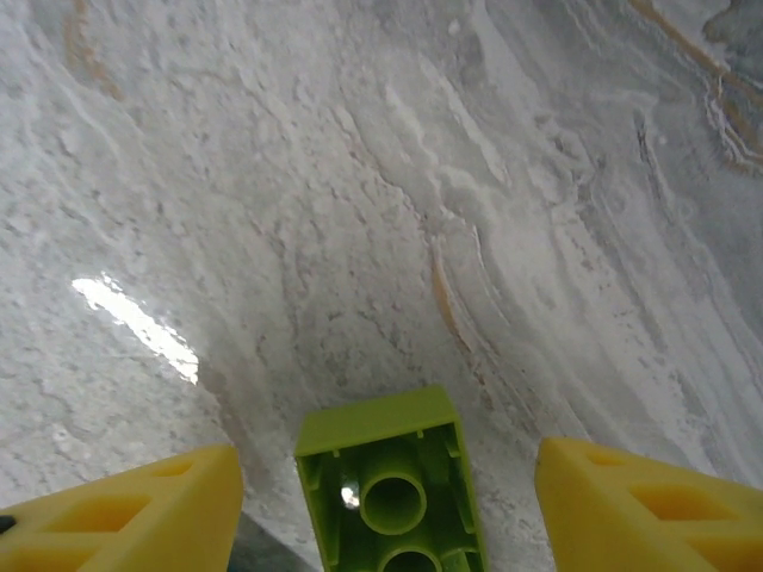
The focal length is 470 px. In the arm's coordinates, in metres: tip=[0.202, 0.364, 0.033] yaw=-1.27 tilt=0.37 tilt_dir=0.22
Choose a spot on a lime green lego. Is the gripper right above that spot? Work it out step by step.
Lime green lego: pixel (383, 464)
Spot straight below the gripper: (388, 462)
Gap right in the image ≈ -0.001 m
Gap up in the image ≈ 0.000 m
Image right, in the arm's axes = (cos(yaw), sin(yaw)) = (cos(-1.27), sin(-1.27)) = (0.296, -0.955)
Image up, in the arm's axes = (-sin(yaw), cos(yaw)) = (0.955, 0.296)
Move = gap right × image right + gap up × image up = -0.001 × (0.296, -0.955) + 0.000 × (0.955, 0.296) = (0.000, 0.001) m
New position = tip + move = (0.202, 0.364) + (0.000, 0.001) = (0.202, 0.365) m
Distance to move = √(0.000² + 0.001²) = 0.001 m
Lined up (within 0.02 m)? 0.001 < 0.02, so yes
